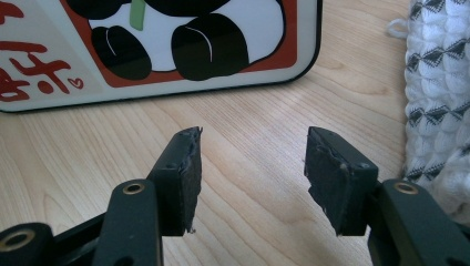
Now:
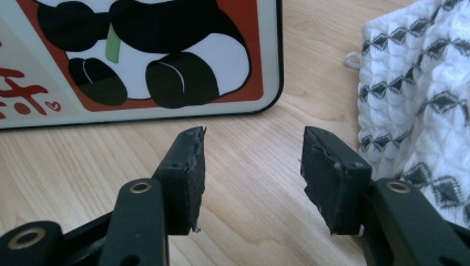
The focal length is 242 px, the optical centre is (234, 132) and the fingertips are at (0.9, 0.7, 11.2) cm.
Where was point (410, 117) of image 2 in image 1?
out of view
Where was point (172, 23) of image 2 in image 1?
out of view
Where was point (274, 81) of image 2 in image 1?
[310, 43]
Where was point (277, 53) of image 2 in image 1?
[316, 9]
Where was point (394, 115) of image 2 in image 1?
[452, 84]
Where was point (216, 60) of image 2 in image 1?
[248, 20]
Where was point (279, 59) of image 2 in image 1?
[318, 16]
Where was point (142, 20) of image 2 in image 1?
out of view
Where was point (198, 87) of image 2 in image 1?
[227, 54]
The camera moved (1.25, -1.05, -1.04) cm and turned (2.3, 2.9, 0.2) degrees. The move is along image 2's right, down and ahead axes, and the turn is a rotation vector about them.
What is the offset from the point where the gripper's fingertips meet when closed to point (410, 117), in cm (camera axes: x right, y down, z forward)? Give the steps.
Same point in image 1: out of view, so can't triangulate
Depth ≈ 13.2 cm
Right of the camera = (x - centre x) * depth / focal length = (410 - 234) * 13.2 / 242 = 9.6 cm
Down from the camera = (y - centre y) * depth / focal length = (117 - 132) * 13.2 / 242 = -0.8 cm
Offset = (right, down, depth) - fingertips = (9.6, -0.8, 13.2) - (0.9, 0.7, 11.2) = (8.7, -1.5, 2.0) cm
Between the fingers? no
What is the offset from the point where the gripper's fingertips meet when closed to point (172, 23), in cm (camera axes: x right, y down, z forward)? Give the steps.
Same point in image 1: out of view, so can't triangulate
Depth ≈ 13.9 cm
Right of the camera = (x - centre x) * depth / focal length = (172 - 234) * 13.9 / 242 = -3.6 cm
Down from the camera = (y - centre y) * depth / focal length = (23 - 132) * 13.9 / 242 = -6.3 cm
Offset = (right, down, depth) - fingertips = (-3.6, -6.3, 13.9) - (0.9, 0.7, 11.2) = (-4.5, -7.0, 2.7) cm
Between the fingers? no
